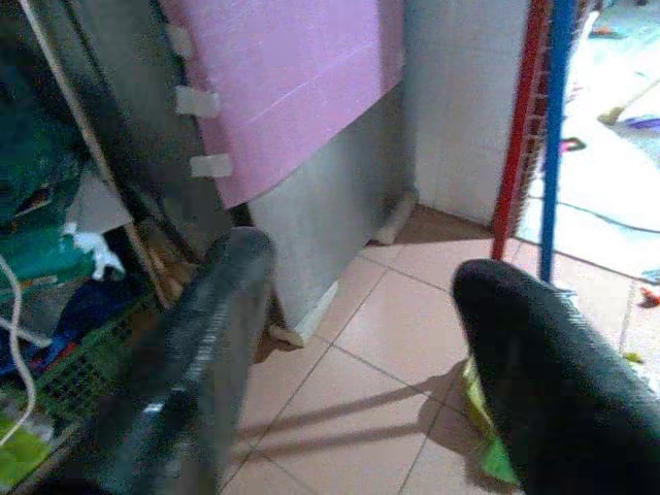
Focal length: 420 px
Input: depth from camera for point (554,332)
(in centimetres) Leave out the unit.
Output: 6.7
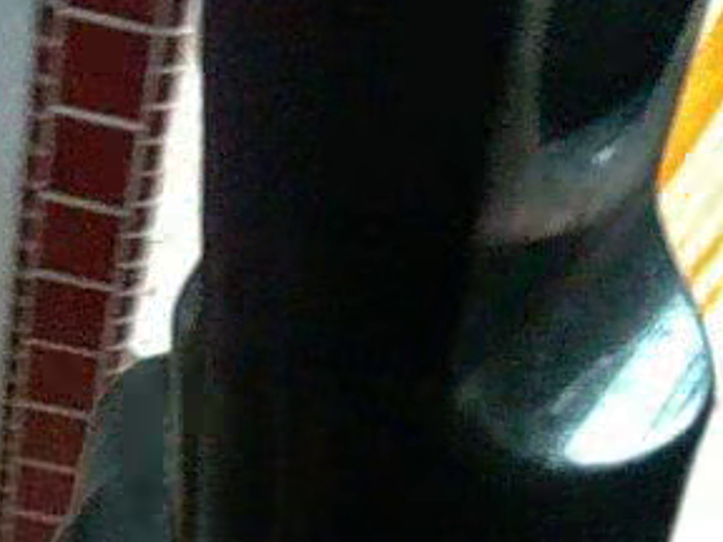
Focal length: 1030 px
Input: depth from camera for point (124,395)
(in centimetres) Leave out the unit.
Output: 8.1
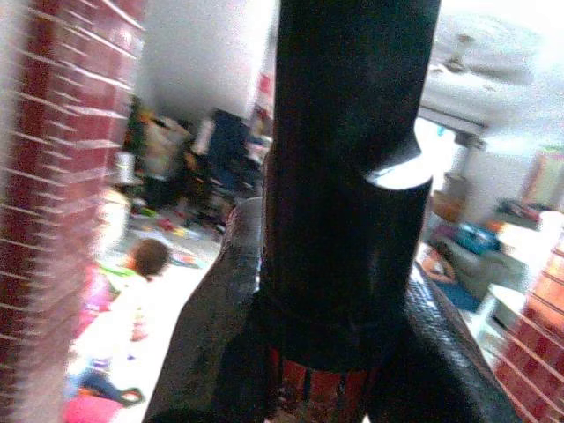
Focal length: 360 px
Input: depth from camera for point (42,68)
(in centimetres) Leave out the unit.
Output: 45.8
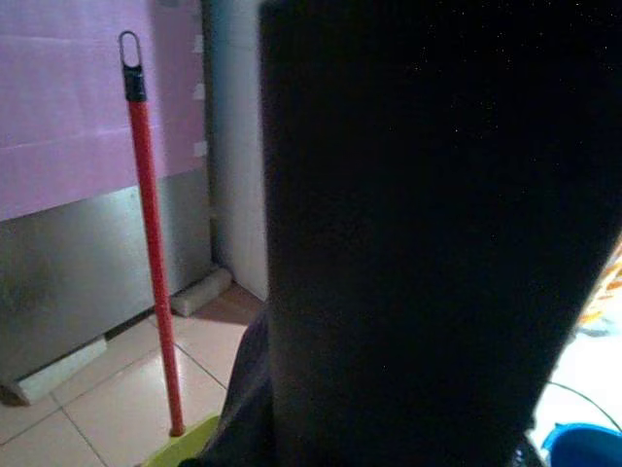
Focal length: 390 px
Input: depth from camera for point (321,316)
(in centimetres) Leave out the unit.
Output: 6.3
